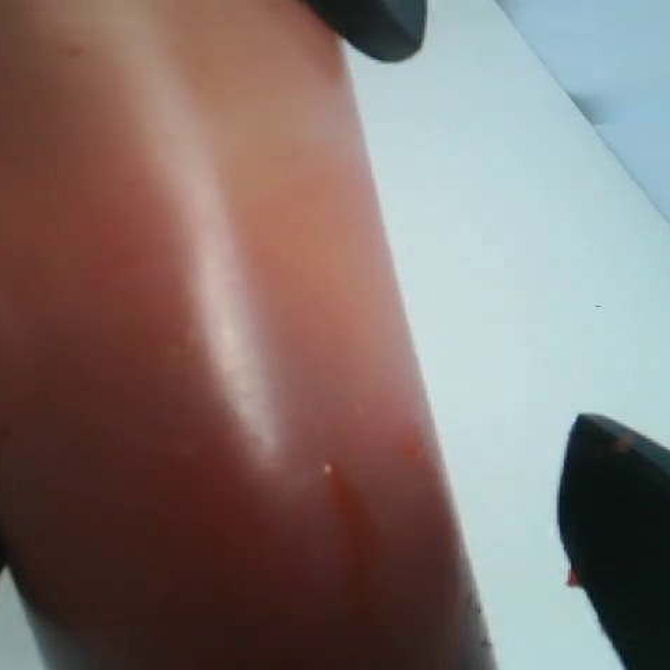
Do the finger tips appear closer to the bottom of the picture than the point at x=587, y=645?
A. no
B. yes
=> A
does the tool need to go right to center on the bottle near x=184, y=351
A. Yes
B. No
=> B
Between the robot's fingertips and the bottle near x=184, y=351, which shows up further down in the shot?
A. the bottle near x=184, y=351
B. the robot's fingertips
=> B
